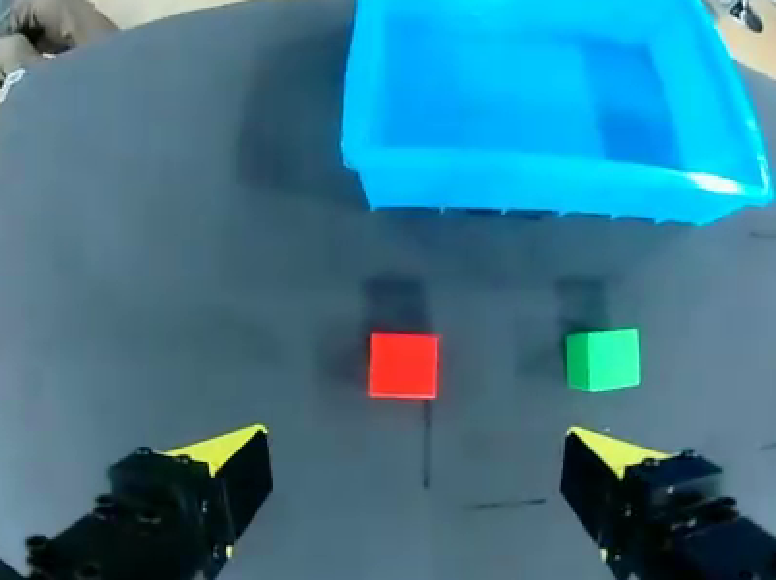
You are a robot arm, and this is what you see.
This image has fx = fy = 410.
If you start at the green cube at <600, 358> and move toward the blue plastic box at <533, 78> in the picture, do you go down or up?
up

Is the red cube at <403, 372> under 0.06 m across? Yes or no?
Yes

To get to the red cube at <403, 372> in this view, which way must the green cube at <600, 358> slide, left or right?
left

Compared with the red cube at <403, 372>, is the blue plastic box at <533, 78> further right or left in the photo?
right

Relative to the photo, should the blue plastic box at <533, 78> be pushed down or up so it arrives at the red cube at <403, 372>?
down

